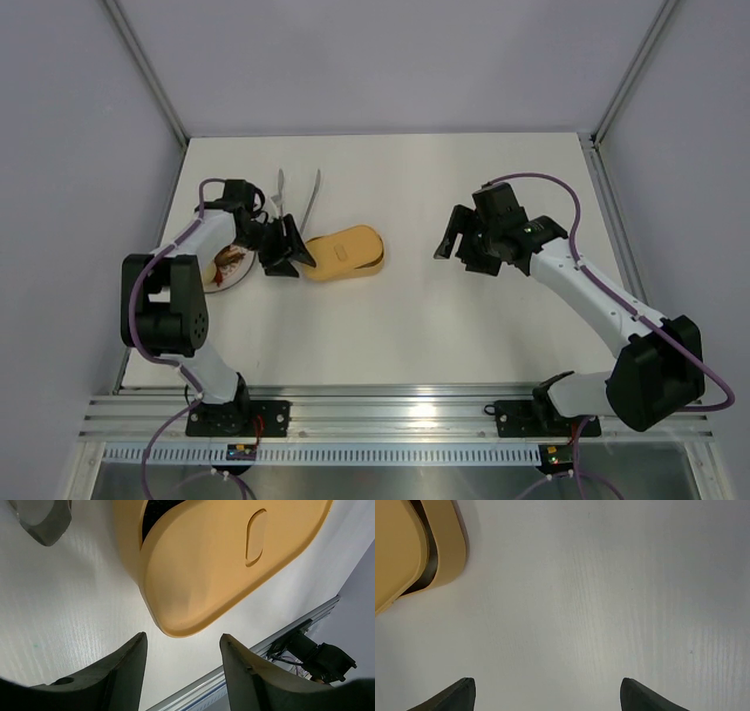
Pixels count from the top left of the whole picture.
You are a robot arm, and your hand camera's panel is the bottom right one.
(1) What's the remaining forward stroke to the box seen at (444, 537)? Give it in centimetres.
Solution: 16.3 cm
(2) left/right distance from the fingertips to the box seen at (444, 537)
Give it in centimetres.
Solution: left 8.9 cm
